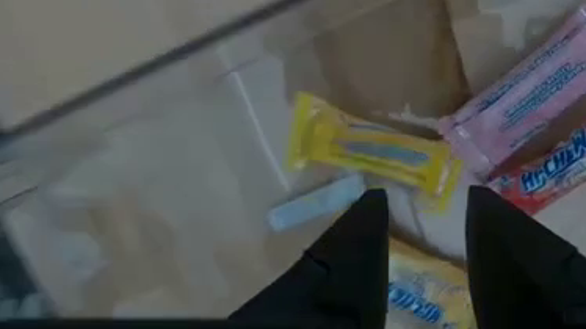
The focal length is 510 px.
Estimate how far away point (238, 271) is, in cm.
20.0
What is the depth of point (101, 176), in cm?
19.6
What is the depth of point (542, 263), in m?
0.069
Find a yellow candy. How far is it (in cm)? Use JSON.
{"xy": [337, 140], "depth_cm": 16.8}
